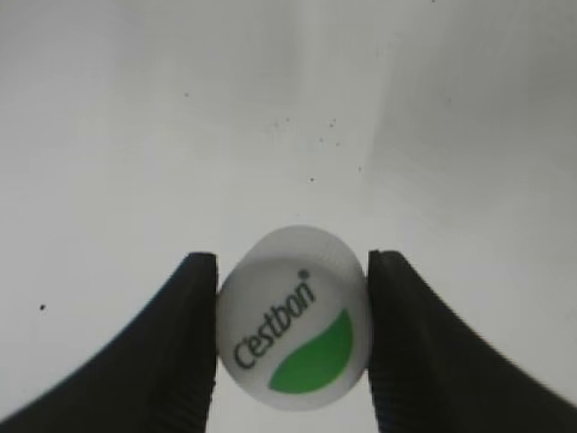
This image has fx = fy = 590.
The spot at (481, 70) and the cap at (294, 316): which of them is farther from the lens? Answer: the spot at (481, 70)
Which one's nearer, the spot at (574, 362) or the spot at (504, 401)? Answer: the spot at (504, 401)
Camera distance of the spot at (512, 299)? Answer: 16.7 cm
Out of the spot at (72, 37) and the spot at (547, 404), which is closer in? Answer: the spot at (547, 404)
For this image, is the spot at (378, 329) less than 20 cm away from the camera? Return a boolean. Answer: true
